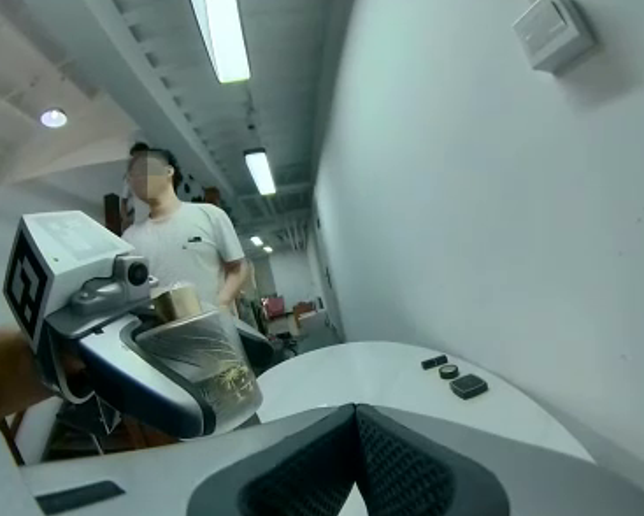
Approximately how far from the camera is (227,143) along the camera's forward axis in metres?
2.65

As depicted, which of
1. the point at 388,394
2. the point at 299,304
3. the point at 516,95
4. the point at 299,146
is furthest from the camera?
the point at 299,304

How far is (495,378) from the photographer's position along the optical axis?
497 millimetres

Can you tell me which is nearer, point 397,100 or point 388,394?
point 388,394

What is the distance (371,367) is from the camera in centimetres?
78.0

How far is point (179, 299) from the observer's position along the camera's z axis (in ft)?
0.54

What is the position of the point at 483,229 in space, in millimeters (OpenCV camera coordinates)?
(347, -69, 510)

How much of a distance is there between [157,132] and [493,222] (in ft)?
7.49

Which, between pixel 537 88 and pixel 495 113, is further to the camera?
pixel 495 113

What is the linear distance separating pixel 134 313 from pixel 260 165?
8.834 feet

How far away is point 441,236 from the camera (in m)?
0.70

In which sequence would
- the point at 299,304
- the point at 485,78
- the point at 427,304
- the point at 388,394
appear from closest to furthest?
the point at 485,78 → the point at 388,394 → the point at 427,304 → the point at 299,304

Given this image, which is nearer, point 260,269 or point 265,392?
point 265,392

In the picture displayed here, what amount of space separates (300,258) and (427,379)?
3630 millimetres

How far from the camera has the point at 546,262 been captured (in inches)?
13.82

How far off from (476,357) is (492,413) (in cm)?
22.4

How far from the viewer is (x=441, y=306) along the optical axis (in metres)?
0.75

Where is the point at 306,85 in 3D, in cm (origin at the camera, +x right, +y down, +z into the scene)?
(-15.9, -140.6, 199.5)

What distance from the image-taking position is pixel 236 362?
0.16 metres

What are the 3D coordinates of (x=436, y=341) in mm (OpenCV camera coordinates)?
(389, 286, 826)

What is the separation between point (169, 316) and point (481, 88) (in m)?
0.61

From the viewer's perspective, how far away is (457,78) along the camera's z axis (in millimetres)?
482

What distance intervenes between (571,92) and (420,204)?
55.2 centimetres
